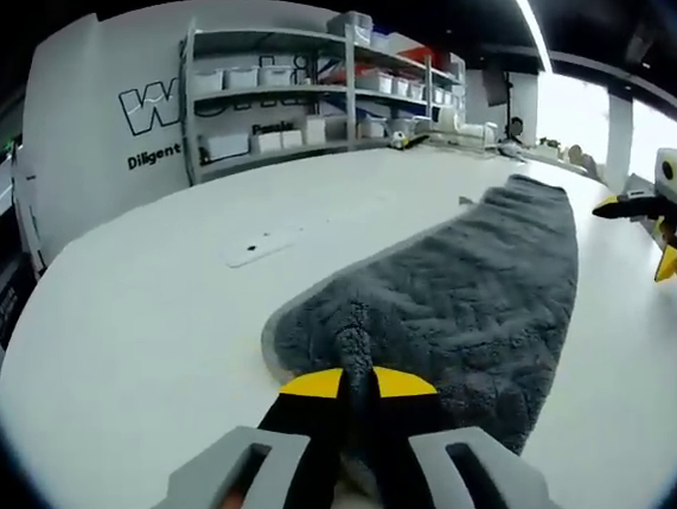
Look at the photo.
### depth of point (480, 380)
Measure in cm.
10.3 centimetres or so.

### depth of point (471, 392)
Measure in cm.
9.8 centimetres or so.

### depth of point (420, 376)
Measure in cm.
11.3 centimetres or so.

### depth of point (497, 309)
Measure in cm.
14.9 centimetres or so.

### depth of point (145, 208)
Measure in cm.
56.3 centimetres or so.

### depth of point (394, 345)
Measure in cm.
13.3 centimetres or so.

